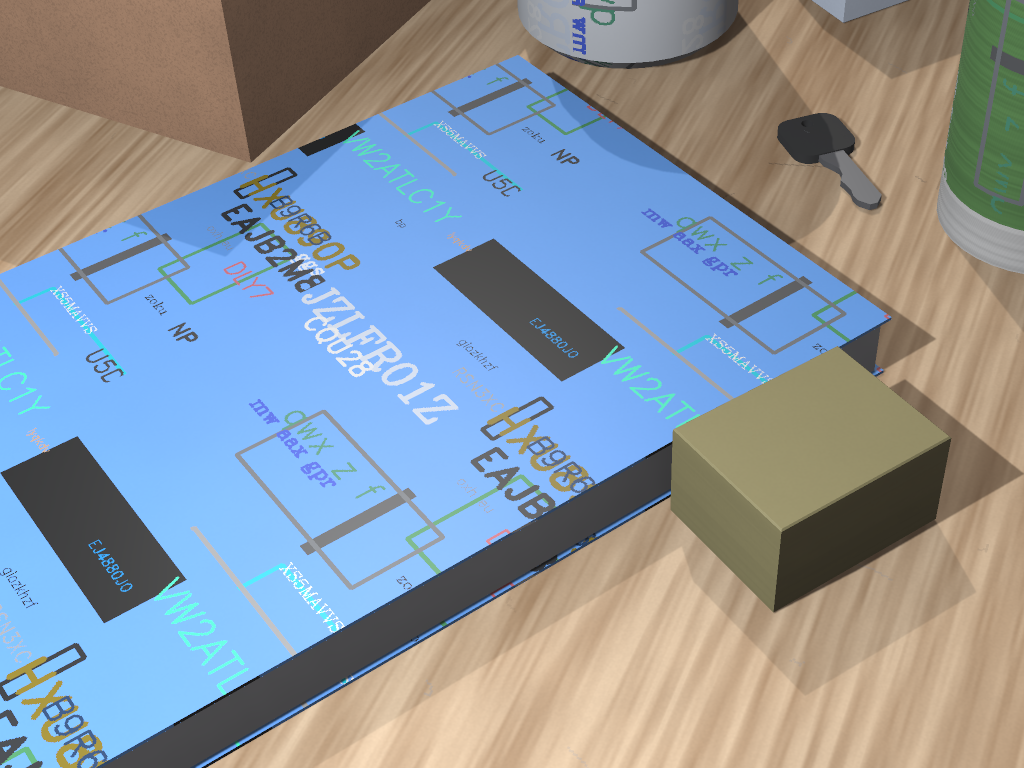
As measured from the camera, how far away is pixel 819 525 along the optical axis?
37.4cm

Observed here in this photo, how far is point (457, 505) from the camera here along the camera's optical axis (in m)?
0.388

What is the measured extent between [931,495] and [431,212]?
165 mm

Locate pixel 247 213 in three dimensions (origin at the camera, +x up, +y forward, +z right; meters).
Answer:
(0.049, 0.476, -0.077)

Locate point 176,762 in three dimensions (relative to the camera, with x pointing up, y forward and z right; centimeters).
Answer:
(-8.2, 35.6, -7.3)

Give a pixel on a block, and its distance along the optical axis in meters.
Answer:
[807, 476], 0.377 meters

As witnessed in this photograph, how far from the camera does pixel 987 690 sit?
36.7 centimetres

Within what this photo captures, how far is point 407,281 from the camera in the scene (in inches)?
17.72

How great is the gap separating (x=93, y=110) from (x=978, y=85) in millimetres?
288

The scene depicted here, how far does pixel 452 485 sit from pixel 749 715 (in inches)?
3.46

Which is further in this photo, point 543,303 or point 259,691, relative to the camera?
point 543,303

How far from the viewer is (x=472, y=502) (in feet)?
1.274

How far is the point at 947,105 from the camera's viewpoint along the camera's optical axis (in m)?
0.536

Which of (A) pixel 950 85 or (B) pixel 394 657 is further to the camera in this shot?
(A) pixel 950 85

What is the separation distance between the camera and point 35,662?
359mm

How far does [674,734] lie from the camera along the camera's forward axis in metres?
0.362

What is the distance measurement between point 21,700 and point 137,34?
24.4 cm

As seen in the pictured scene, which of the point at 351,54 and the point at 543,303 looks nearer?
the point at 543,303
